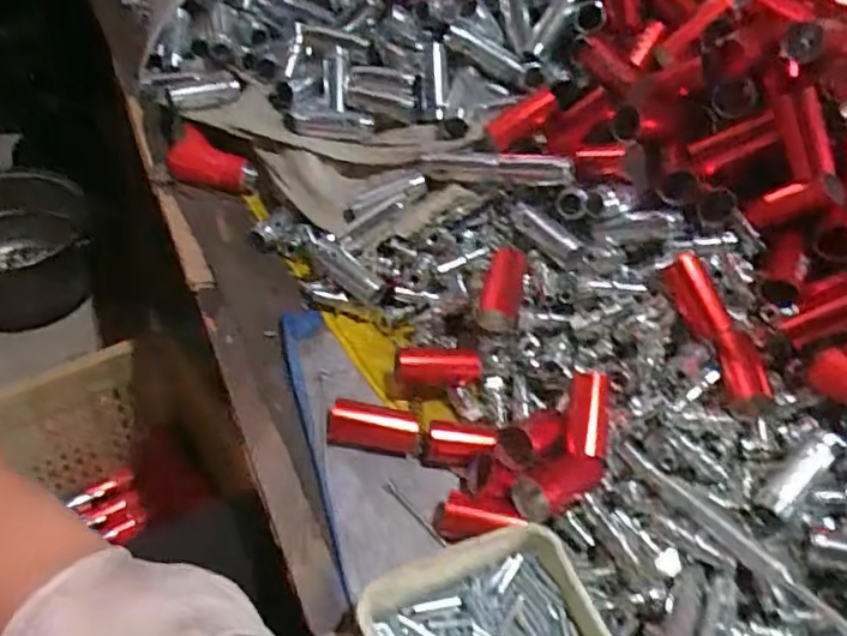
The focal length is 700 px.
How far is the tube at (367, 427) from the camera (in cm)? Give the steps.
Edge pixels: (326, 420), (420, 436)
True size ≈ 6.9 cm
Size in the image = √((420 − 326)² + (436 − 420)²) = 95 px
Depth = focal length × true size ÷ size in the image = 700 × 6.9 ÷ 95 = 50.8 cm
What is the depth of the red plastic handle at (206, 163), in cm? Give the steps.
Edge pixels: (174, 142), (252, 191)
True size ≈ 8.7 cm
Size in the image = √((252 − 174)² + (191 − 142)²) = 92 px
Depth = focal length × true size ÷ size in the image = 700 × 8.7 ÷ 92 = 66.2 cm
